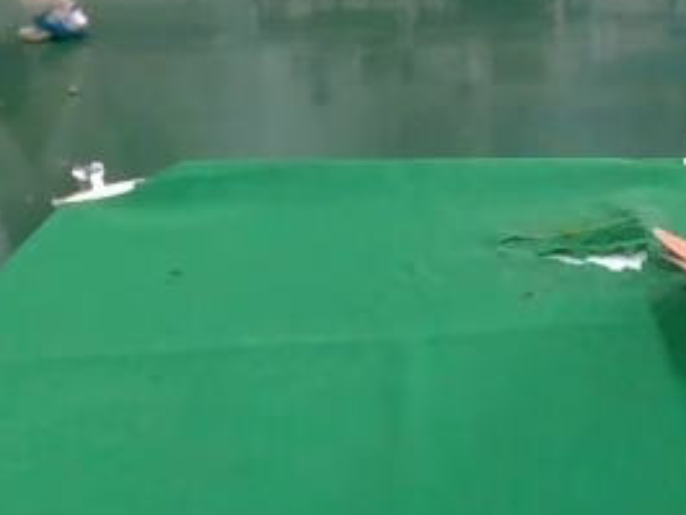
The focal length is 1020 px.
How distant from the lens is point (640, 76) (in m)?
3.214

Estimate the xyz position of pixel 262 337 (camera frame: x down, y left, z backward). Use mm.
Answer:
(51, 49, -674)

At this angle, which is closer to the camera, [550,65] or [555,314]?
[555,314]

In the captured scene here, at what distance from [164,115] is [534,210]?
2585mm

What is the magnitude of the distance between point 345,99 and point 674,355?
8.865 feet

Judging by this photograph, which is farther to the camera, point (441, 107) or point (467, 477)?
point (441, 107)

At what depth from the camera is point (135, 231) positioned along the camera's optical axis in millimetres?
843

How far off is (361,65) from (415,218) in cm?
280.1

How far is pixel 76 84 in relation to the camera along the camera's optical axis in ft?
11.875

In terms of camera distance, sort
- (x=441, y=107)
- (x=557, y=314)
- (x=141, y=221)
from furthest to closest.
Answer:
(x=441, y=107) > (x=141, y=221) > (x=557, y=314)

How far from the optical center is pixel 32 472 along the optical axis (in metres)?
0.569

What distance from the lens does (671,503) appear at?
0.485 metres

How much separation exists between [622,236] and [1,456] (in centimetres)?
44.6

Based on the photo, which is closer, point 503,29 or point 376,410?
point 376,410

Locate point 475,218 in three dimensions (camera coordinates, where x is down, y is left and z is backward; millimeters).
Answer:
(-31, -105, -801)

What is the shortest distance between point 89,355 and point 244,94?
276.6cm

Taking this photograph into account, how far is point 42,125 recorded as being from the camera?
327.6 centimetres

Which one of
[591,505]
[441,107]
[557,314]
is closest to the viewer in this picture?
[591,505]

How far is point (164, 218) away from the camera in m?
0.859

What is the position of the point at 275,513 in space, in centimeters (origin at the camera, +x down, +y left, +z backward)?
(12.5, 3.1, -51.9)

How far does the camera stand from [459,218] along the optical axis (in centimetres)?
80.4

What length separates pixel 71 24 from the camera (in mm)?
4129

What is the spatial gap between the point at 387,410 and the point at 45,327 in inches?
10.16
